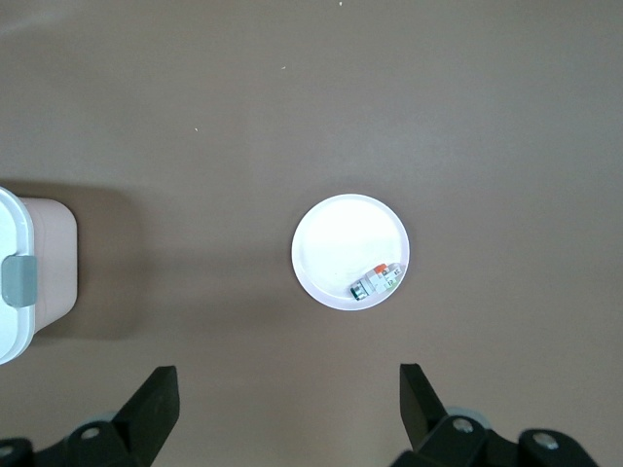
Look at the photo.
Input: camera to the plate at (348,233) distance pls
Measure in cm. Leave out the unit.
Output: 60.2
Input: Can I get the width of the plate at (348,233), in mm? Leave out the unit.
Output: 184
